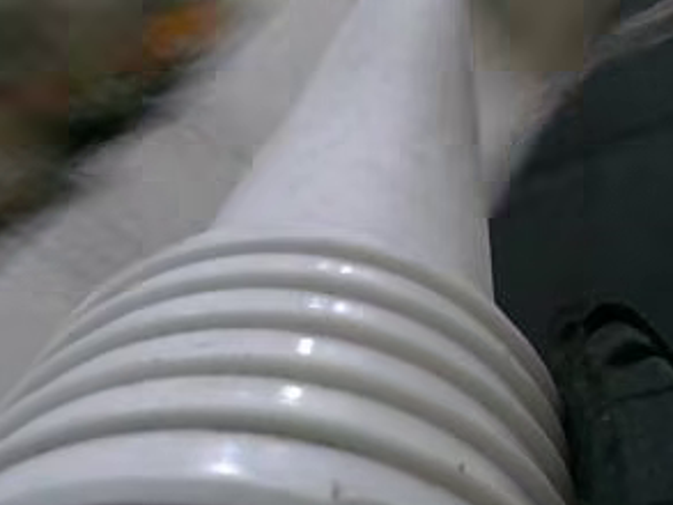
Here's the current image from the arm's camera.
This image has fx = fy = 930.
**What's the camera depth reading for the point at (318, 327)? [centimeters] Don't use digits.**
six centimetres

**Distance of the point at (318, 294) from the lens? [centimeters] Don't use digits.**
six centimetres

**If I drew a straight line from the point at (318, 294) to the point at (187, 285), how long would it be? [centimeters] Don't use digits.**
one centimetre

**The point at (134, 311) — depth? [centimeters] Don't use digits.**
seven centimetres

